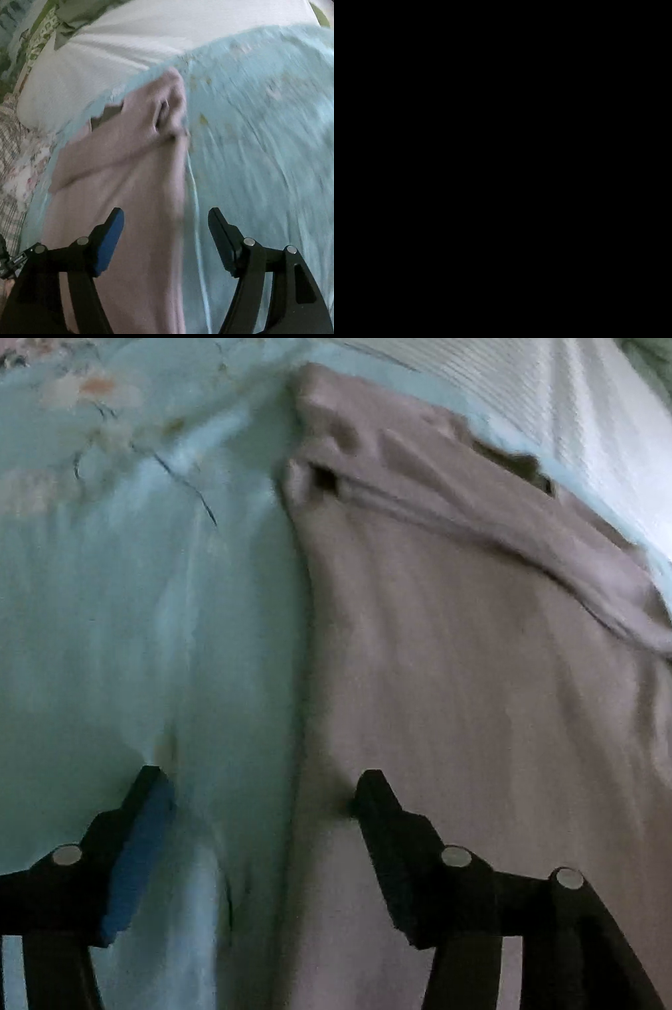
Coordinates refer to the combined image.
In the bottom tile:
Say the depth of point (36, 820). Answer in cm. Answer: about 8.5 cm
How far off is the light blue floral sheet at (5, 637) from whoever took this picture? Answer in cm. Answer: about 10.6 cm
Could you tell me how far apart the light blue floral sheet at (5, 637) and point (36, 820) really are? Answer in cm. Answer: about 6.6 cm
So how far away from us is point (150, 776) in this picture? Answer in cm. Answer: about 9.6 cm
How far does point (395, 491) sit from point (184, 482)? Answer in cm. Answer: about 12.7 cm
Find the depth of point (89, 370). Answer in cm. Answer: about 22.3 cm
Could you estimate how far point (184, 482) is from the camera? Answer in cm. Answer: about 18.6 cm
